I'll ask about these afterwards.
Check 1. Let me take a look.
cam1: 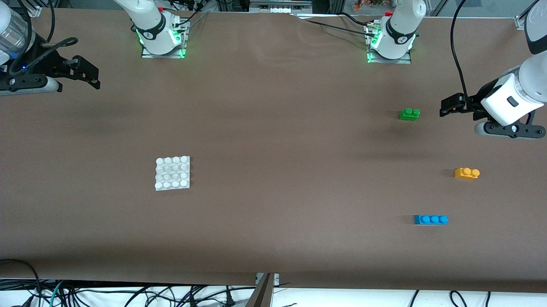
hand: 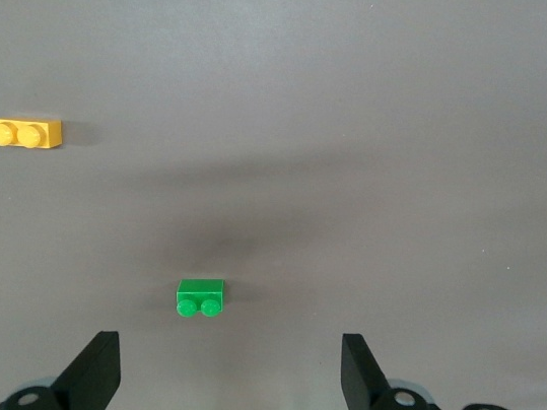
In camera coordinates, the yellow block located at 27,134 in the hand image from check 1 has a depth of 44.0 cm.
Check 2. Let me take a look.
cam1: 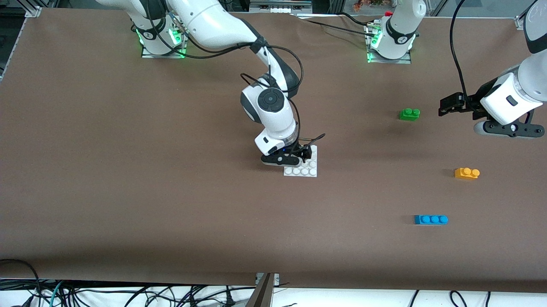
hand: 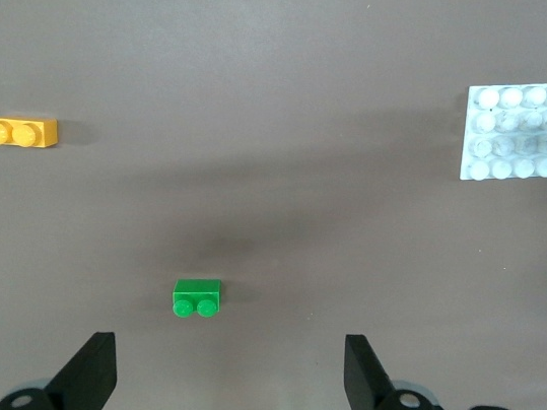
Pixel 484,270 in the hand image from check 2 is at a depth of 61.1 cm.
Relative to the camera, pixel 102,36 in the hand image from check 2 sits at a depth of 46.4 cm.
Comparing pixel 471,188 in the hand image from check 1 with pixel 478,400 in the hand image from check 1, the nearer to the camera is pixel 471,188 in the hand image from check 1.
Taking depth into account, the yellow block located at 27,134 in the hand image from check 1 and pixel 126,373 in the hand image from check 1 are 38.9 cm apart.
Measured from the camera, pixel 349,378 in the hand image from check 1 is 14.6 cm away.
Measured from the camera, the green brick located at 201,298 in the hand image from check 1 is 54.7 cm away.
